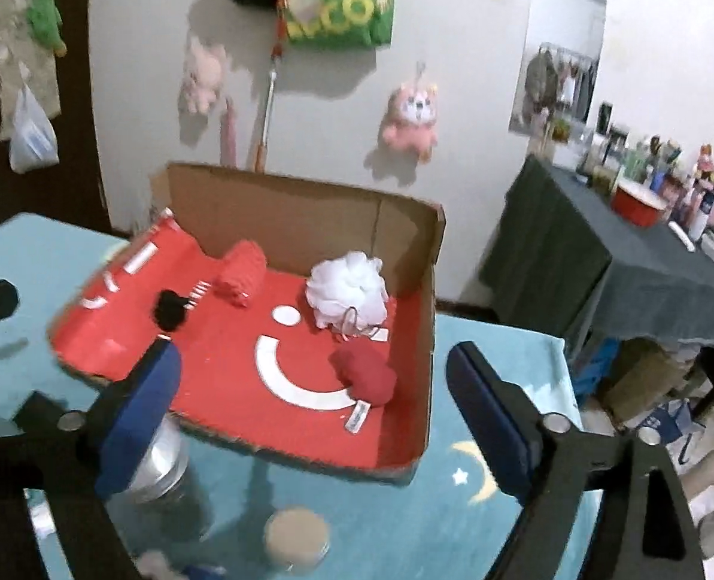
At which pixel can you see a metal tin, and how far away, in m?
(159,461), 0.155 m

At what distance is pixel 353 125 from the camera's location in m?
1.175

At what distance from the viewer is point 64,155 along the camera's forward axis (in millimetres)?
1137

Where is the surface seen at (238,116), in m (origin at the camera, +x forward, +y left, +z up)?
(1.203, 0.429, 0.636)

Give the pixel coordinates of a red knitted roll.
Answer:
[243,270]

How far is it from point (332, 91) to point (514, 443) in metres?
1.254

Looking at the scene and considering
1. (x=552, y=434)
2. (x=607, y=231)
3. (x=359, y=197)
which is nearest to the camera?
(x=552, y=434)

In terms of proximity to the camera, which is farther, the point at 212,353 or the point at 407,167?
the point at 407,167

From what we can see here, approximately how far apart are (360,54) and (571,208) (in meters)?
0.797

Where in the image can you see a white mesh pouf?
(348, 297)

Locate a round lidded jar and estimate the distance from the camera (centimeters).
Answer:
[297, 539], 17.9 centimeters

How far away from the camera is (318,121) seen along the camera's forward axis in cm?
118.0

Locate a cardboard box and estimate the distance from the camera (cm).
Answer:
(303,216), 43.5 cm

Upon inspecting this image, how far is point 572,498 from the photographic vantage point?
0.053 meters

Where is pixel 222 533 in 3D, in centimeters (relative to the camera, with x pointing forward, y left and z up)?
(23.0, 9.5, -19.4)

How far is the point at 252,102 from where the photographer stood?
3.812ft

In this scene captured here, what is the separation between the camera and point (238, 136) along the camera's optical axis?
1.251 metres

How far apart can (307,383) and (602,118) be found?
128.9 cm

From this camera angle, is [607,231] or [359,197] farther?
[607,231]

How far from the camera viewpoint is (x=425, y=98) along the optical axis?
102.5 cm

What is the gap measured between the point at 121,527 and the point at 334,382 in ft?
0.811

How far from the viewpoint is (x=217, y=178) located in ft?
1.376
